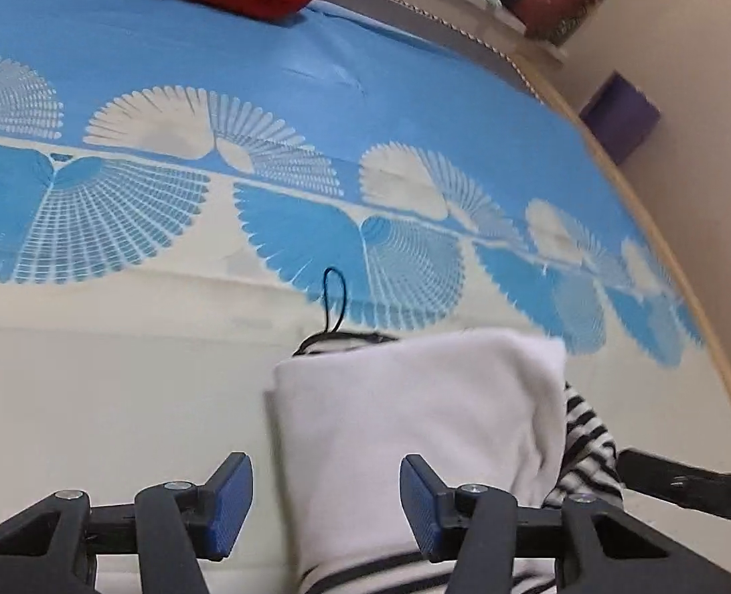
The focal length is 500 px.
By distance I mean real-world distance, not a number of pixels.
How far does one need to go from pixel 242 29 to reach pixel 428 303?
53.6cm

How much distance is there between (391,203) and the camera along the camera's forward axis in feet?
1.89

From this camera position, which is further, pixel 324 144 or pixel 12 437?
pixel 324 144

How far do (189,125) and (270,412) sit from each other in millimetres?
326

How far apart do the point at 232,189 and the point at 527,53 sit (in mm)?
1382

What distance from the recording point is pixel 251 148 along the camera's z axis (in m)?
0.51

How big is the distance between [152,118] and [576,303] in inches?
23.23

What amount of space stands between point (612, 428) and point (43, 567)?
1.997 ft

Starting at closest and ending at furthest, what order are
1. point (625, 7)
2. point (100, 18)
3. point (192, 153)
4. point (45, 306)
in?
point (45, 306), point (192, 153), point (100, 18), point (625, 7)

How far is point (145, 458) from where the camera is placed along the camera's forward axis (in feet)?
0.89

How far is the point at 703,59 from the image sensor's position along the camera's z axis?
3.843 ft

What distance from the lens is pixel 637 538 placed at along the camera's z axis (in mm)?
74

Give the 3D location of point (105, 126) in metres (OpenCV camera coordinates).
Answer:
(-0.252, -0.174, 0.425)

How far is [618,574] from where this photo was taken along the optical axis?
61 millimetres

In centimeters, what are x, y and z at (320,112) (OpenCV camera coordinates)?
(-5.6, -24.6, 63.1)

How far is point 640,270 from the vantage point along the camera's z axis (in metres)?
0.91

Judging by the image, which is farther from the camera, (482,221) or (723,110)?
(723,110)

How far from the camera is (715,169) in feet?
3.85

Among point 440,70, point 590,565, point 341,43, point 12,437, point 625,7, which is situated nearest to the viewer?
point 590,565

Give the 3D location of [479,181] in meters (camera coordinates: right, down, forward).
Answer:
(0.174, -0.177, 0.736)

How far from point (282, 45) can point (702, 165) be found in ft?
4.07

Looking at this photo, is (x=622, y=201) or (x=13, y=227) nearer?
(x=13, y=227)

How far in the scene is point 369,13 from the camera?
103.2cm
